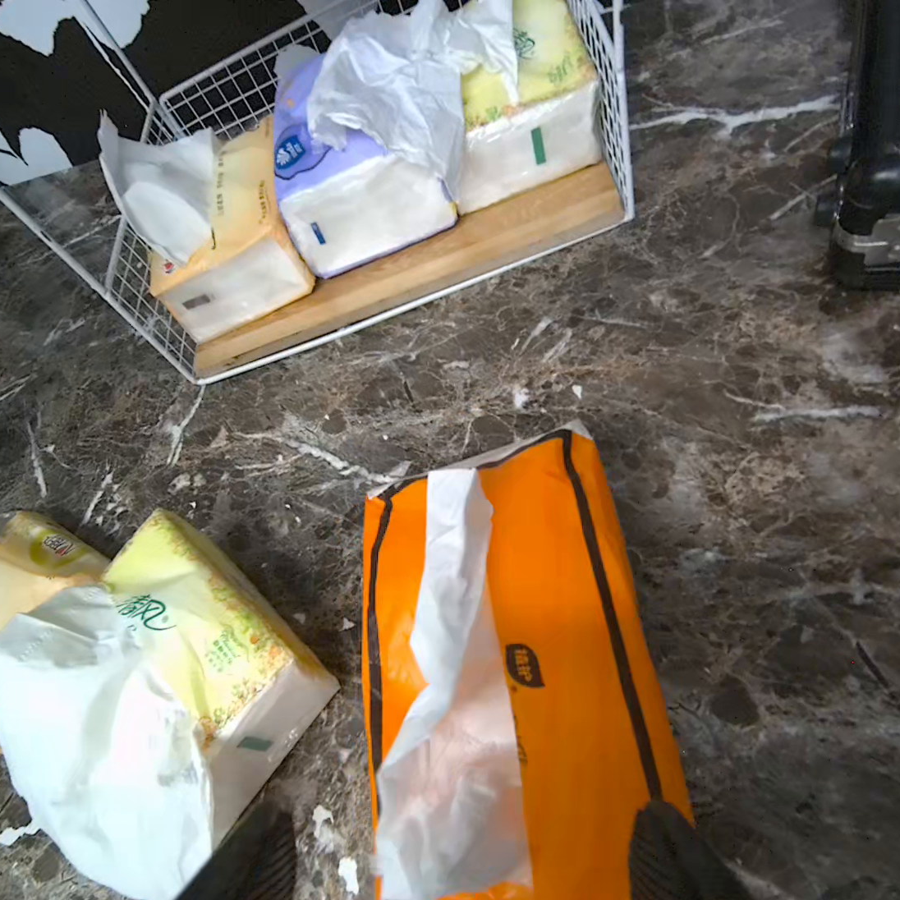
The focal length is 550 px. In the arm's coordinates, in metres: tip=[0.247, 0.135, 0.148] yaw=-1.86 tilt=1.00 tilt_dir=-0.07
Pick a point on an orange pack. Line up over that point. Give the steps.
Orange pack: pixel (596, 744)
Going straight down, the gripper lands at: (525, 824)
Offset right in the picture ~ 0.020 m
Offset up in the picture ~ 0.018 m
Picture right, in the arm's axes = (cos(yaw), sin(yaw)) = (cos(-1.86), sin(-1.86)) = (-0.285, -0.958)
Picture up, in the arm's axes = (-sin(yaw), cos(yaw)) = (0.958, -0.285)
Move = offset right * picture right + offset up * picture up = 0.020 * (-0.285, -0.958) + 0.018 * (0.958, -0.285) = (0.012, -0.024) m
Target = tip + move = (0.247, 0.135) + (0.012, -0.024) = (0.259, 0.111) m
Length of the move = sqrt(0.012**2 + (-0.024)**2) = 0.027 m
Lined up already (within 0.02 m)? 0.027 >= 0.02, so no
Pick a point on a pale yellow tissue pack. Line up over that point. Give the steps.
Pale yellow tissue pack: pixel (5, 562)
Going straight down, the gripper lands at: (525, 824)
Offset right in the picture ~ -0.284 m
Offset up in the picture ~ 0.113 m
Picture right, in the arm's axes = (cos(yaw), sin(yaw)) = (cos(-1.86), sin(-1.86)) = (-0.285, -0.958)
Picture up, in the arm's axes = (-sin(yaw), cos(yaw)) = (0.958, -0.285)
Move = offset right * picture right + offset up * picture up = -0.284 * (-0.285, -0.958) + 0.113 * (0.958, -0.285) = (0.189, 0.240) m
Target = tip + move = (0.247, 0.135) + (0.189, 0.240) = (0.436, 0.375) m
Length of the move = sqrt(0.189**2 + 0.240**2) = 0.305 m
Lined up already (within 0.02 m)? 0.305 >= 0.02, so no
